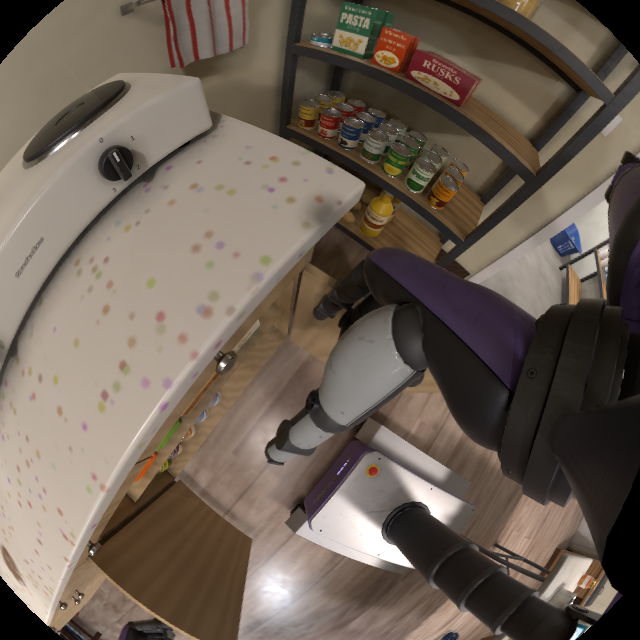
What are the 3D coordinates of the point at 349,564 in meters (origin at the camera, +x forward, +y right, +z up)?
(0.797, 0.148, -1.225)

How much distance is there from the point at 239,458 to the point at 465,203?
1398mm

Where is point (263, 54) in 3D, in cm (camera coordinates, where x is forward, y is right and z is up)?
(42.5, -17.4, 81.6)

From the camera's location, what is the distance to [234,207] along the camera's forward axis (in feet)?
0.596

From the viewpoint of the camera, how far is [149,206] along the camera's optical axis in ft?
0.561

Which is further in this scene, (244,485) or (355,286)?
(244,485)

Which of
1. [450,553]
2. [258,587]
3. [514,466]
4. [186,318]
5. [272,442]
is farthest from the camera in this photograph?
[258,587]

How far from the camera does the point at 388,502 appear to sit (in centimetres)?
68.1

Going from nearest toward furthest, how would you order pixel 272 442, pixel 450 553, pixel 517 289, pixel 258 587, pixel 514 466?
pixel 514 466, pixel 272 442, pixel 450 553, pixel 258 587, pixel 517 289

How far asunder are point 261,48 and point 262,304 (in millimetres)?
805

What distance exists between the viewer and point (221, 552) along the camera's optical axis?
51.9 cm

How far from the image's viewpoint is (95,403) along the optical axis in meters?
0.123

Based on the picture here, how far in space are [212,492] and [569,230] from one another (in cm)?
398.4

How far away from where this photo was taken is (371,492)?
68.7 cm

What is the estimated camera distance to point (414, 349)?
11.9cm

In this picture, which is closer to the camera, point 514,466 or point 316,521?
point 514,466

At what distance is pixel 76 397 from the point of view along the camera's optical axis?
12.0 cm

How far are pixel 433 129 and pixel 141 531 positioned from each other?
168.2 cm

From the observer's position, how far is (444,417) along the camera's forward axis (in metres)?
1.076

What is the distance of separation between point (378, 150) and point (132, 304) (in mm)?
852

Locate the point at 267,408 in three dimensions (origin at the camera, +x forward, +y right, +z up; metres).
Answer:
(0.974, -0.220, -0.371)

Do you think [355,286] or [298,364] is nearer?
[355,286]

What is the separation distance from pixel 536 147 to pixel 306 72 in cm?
89.4
